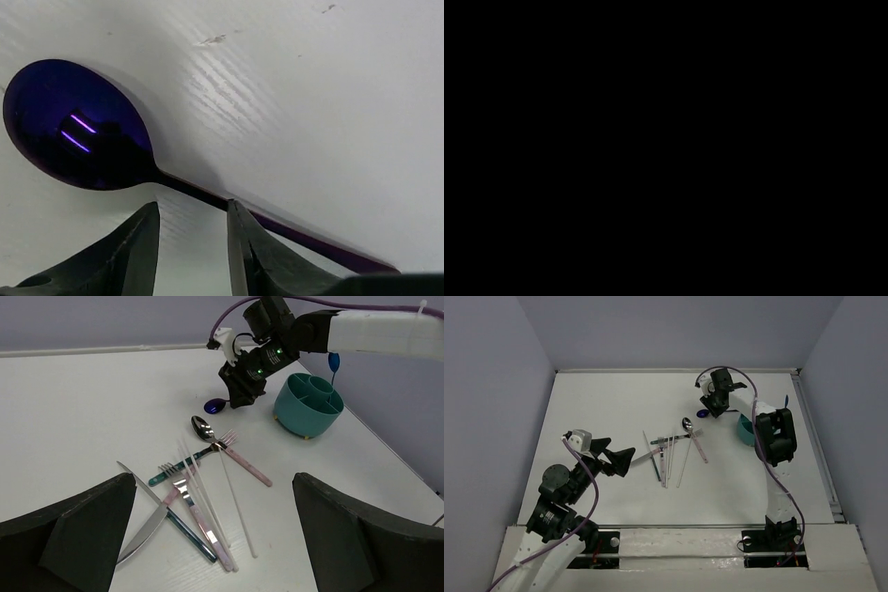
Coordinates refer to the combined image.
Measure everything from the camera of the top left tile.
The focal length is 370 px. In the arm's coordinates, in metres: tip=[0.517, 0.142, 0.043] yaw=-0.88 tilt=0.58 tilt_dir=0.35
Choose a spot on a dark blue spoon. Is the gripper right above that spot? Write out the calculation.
Dark blue spoon: pixel (83, 125)
Going straight down, the gripper lands at: (188, 199)
Error right in the picture ≈ -0.038 m
Error up in the picture ≈ 0.038 m
Picture right, in the arm's axes = (cos(yaw), sin(yaw)) = (cos(-0.88), sin(-0.88)) = (0.637, -0.771)
Picture up, in the arm's axes = (-sin(yaw), cos(yaw)) = (0.771, 0.637)
Move = error right × picture right + error up × picture up = -0.038 × (0.637, -0.771) + 0.038 × (0.771, 0.637) = (0.005, 0.054) m
Target = tip + move = (0.517, 0.142) + (0.005, 0.054) = (0.522, 0.196) m
Length of the move = √(0.005² + 0.054²) = 0.054 m
Lined up (within 0.02 m)? 0.054 ≥ 0.02, so no
